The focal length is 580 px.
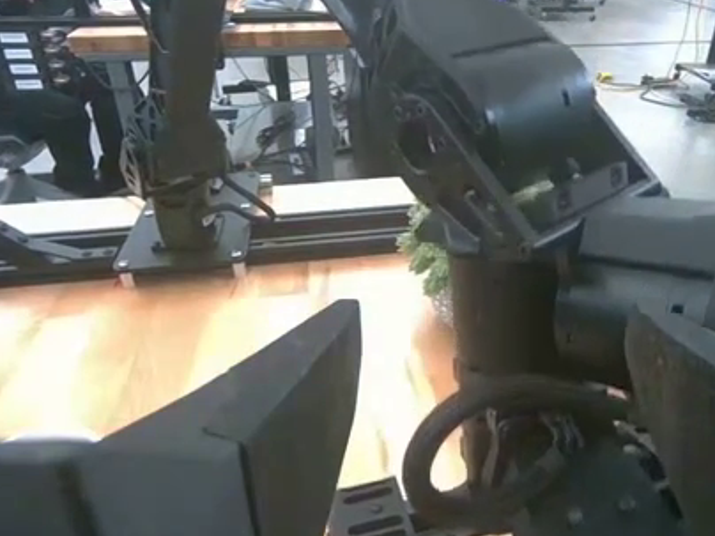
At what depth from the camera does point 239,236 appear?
627 mm

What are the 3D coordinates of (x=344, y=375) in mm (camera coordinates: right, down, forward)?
(-2, 18, 98)

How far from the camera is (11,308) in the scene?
589 millimetres

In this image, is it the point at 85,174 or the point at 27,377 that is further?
the point at 85,174

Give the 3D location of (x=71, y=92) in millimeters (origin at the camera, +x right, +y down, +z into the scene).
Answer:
(-892, -556, 1915)

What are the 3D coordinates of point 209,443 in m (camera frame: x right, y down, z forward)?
(-0.015, 0.018, 0.061)

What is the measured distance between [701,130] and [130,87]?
3202mm

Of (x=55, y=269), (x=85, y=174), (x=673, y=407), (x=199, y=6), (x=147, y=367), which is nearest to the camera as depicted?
(x=673, y=407)

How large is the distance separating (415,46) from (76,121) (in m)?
2.016

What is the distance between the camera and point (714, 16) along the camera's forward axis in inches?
167.75

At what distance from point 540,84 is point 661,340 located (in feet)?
0.451

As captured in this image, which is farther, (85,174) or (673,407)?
(85,174)

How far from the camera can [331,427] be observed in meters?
0.093

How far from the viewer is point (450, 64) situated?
0.193 metres

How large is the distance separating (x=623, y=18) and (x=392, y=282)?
223.69 inches

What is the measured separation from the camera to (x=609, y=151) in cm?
21.1

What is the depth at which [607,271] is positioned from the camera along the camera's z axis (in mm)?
179

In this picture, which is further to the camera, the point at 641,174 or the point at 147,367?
the point at 147,367

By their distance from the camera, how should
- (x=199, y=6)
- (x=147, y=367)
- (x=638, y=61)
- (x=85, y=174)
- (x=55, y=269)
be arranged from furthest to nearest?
(x=638, y=61) → (x=85, y=174) → (x=55, y=269) → (x=147, y=367) → (x=199, y=6)

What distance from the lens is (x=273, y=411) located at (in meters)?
0.068

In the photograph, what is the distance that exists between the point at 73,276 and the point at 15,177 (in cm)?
182.4

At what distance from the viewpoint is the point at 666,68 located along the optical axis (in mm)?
4080

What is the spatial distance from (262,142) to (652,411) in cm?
304.1
